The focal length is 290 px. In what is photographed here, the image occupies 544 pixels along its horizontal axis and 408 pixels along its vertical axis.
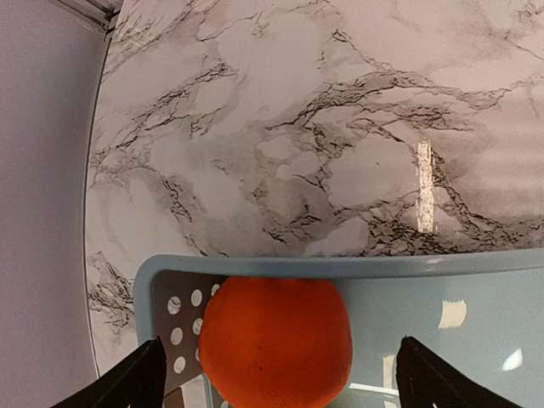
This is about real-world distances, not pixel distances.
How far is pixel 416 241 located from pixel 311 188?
2.69 inches

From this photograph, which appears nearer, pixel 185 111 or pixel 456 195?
pixel 456 195

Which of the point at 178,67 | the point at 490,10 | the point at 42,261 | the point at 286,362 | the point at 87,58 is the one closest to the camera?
the point at 286,362

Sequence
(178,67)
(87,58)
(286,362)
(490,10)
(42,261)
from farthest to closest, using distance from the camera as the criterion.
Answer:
(87,58) > (42,261) > (178,67) > (490,10) > (286,362)

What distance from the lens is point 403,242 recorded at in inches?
5.82

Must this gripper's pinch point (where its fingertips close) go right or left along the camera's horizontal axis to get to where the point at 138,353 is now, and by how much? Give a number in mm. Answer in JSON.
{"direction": "left", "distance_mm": 47}

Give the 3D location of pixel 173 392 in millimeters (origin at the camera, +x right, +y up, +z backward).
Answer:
(-47, -83, -107)

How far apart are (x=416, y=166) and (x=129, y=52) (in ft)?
0.925

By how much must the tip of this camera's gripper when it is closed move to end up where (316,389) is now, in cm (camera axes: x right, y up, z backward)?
(1.4, -1.6, -0.2)

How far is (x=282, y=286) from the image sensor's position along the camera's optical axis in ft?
0.358

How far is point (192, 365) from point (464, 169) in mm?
176

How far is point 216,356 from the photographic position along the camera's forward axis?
0.103m

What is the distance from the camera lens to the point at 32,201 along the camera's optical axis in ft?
0.809

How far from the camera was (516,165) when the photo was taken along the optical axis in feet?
0.407

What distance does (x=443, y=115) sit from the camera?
0.463 ft

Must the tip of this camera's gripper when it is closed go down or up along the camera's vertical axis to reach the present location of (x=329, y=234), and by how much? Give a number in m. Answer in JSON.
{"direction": "up", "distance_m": 0.039}

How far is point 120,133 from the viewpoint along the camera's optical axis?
231mm

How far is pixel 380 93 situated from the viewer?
15.4 centimetres

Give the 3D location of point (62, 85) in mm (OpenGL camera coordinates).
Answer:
(-272, 157, -269)

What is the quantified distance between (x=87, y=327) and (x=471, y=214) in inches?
16.35

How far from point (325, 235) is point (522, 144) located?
134mm

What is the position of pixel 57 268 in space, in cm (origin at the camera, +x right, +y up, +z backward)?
(-26.4, -7.0, -27.1)

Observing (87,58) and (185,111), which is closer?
(185,111)

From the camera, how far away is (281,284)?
0.109 metres

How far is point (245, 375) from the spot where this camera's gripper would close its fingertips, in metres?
0.016

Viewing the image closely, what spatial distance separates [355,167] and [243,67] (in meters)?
0.108

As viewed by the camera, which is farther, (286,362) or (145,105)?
(145,105)
